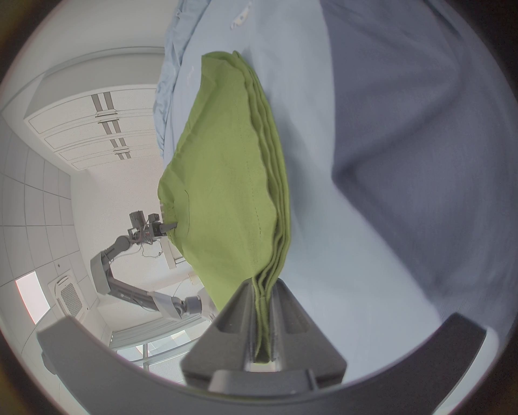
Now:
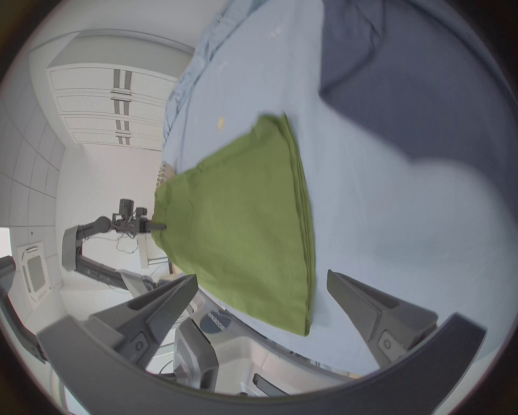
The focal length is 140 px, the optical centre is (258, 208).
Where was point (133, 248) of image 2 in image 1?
[158, 251]
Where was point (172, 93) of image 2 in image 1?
[155, 105]
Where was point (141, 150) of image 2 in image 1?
[144, 160]
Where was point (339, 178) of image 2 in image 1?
[344, 303]
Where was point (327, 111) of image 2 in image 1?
[342, 204]
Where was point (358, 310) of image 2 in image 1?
on the gripper
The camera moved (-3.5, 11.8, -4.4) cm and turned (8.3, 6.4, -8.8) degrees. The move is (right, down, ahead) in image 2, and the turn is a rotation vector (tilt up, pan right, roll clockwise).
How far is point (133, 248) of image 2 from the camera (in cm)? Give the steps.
Same point in image 1: (158, 251)
Lens distortion: too large to triangulate
Estimated depth ≈ 243.7 cm
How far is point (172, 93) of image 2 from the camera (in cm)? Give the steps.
Same point in image 1: (155, 105)
Lens distortion: too large to triangulate
Estimated depth ≈ 70.5 cm
